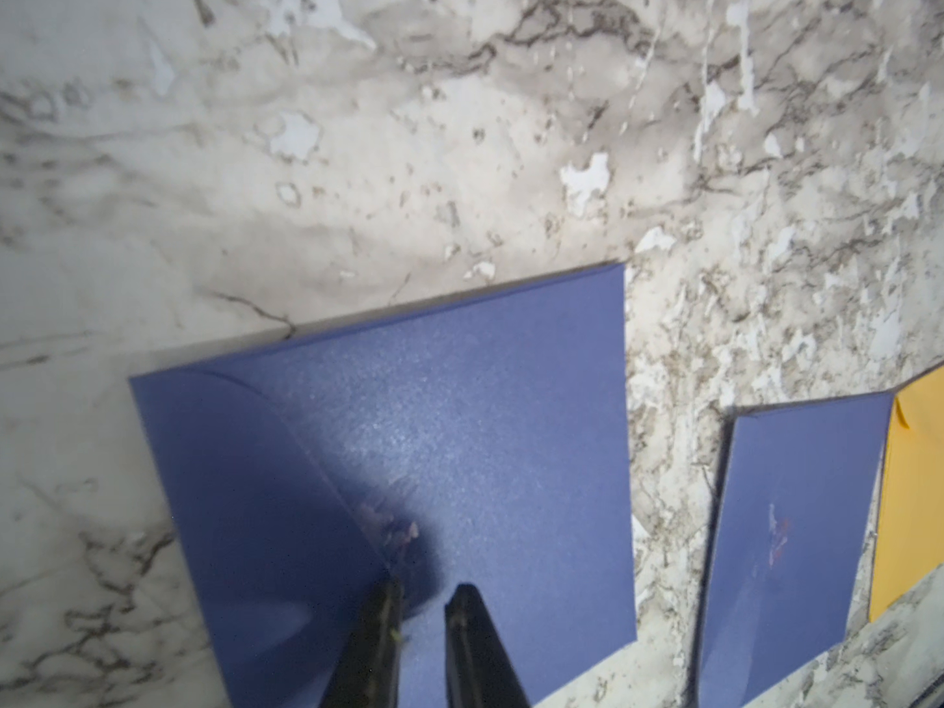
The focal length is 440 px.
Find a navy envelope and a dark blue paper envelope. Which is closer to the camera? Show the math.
Navy envelope: pixel (417, 446), depth ≈ 9.5 cm
Dark blue paper envelope: pixel (807, 452), depth ≈ 15.9 cm
Compare the depths: 9.5 < 15.9
Closer to the camera: navy envelope
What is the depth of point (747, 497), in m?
0.148
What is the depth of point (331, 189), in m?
0.083
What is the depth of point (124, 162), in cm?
7.0
